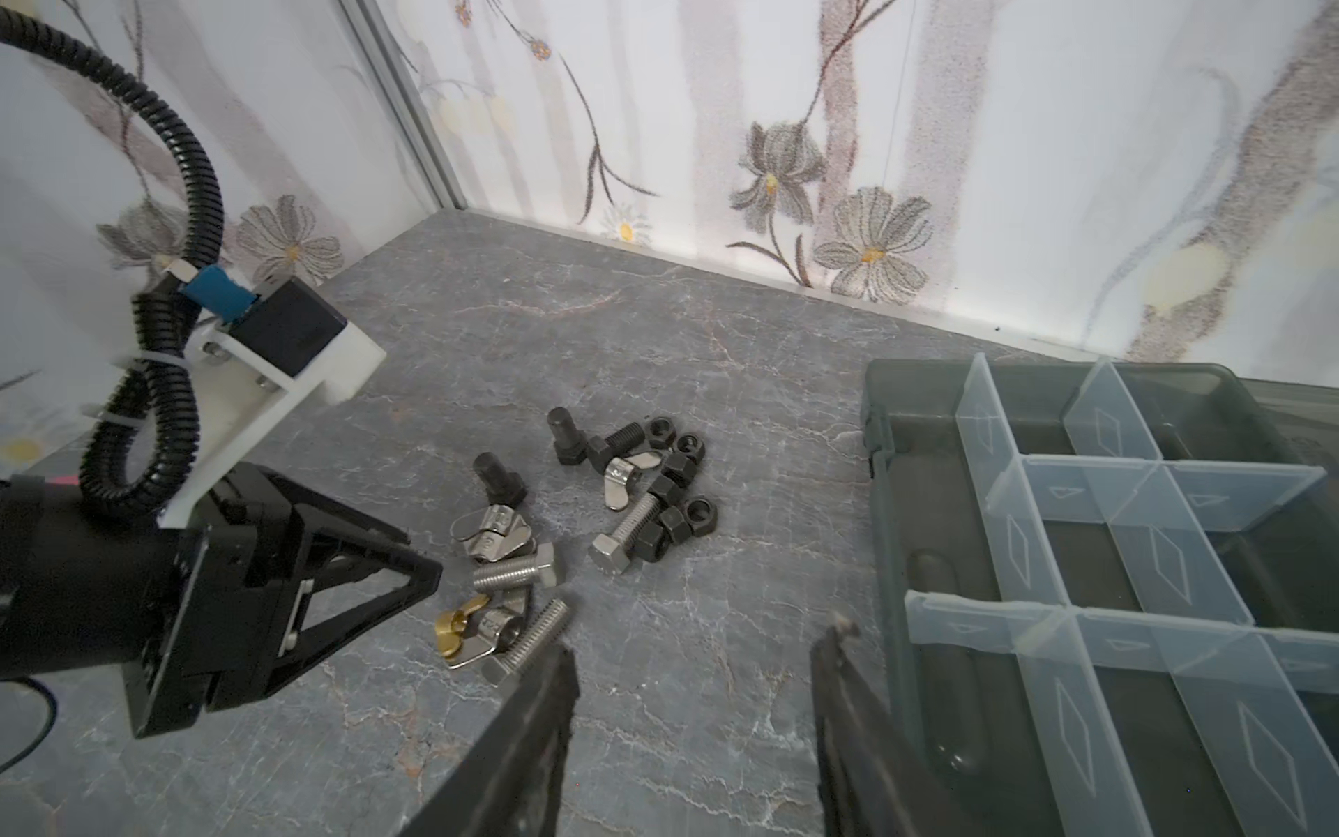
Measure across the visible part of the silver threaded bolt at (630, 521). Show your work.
True size ≈ 5.2 cm
Opposite edges: (599, 569), (649, 494)
Size in the image = sqrt((649 - 599)^2 + (569 - 494)^2) = 90 px
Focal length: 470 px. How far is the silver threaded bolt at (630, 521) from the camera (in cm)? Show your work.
Depth = focal length * true size / size in the image = 470 * 5.2 / 90 = 27.2 cm
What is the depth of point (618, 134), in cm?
49.5
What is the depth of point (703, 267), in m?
0.533
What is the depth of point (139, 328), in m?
0.162
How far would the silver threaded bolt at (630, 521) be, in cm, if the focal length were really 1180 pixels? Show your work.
Depth = focal length * true size / size in the image = 1180 * 5.2 / 90 = 68.2 cm
